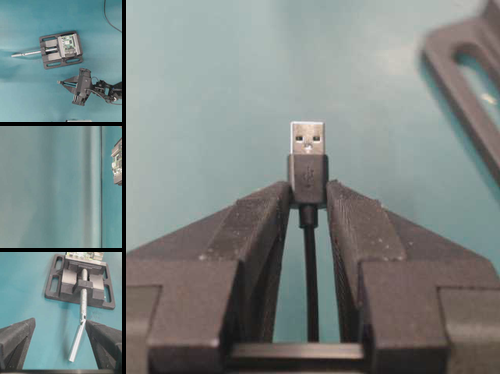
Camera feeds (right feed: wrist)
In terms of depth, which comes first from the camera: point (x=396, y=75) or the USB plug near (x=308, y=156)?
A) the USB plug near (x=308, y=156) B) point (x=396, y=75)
A
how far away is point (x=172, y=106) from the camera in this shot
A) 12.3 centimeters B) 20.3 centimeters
B
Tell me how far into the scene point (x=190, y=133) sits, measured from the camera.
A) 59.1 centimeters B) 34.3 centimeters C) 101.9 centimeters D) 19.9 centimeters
D
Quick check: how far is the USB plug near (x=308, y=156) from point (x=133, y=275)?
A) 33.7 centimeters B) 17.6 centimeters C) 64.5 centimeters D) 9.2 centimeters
D
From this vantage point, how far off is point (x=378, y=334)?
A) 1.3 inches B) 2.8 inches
B
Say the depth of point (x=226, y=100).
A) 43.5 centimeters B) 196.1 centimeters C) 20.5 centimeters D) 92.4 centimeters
C
